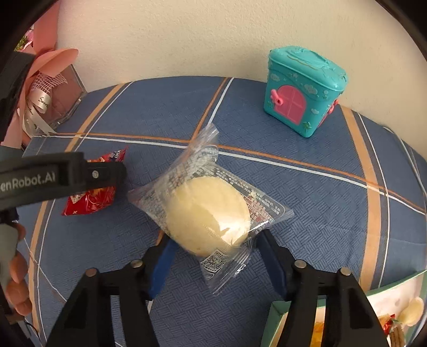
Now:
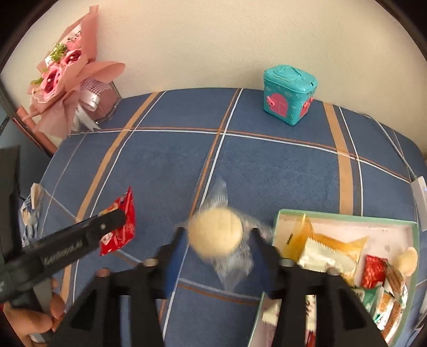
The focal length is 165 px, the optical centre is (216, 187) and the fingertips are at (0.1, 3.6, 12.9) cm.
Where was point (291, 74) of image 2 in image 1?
[314, 58]
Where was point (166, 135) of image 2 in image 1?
[117, 147]
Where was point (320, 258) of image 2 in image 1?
out of view
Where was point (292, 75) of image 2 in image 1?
[316, 60]
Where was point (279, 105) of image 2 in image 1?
[290, 105]
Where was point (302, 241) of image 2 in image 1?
out of view
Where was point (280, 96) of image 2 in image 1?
[296, 91]
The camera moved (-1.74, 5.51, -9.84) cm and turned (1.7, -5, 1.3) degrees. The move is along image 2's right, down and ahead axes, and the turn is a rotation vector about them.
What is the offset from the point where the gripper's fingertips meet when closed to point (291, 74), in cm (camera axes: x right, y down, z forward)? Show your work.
Match in image 1: (314, 58)
Lens distortion: too large to triangulate
Depth by eye ≈ 19.7 cm
Right of the camera ≈ 12.2 cm
Down from the camera ≈ -18.3 cm
From the fingertips = (right, down, depth) - fingertips = (12.2, -18.3, 19.7) - (0.1, 3.6, 12.9) = (12.1, -21.9, 6.8) cm
If I closed now, would that point be between the fingertips? no
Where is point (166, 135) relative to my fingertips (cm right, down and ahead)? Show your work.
Match in image 1: (117, 147)
Lens distortion: too large to triangulate
Depth by eye ≈ 28.3 cm
Right of the camera ≈ -9.3 cm
Down from the camera ≈ -9.7 cm
From the fingertips = (right, down, depth) - fingertips = (-9.3, -9.7, 28.3) - (0.1, 3.6, 12.9) = (-9.4, -13.3, 15.4) cm
If I closed now, would that point be between the fingertips? no
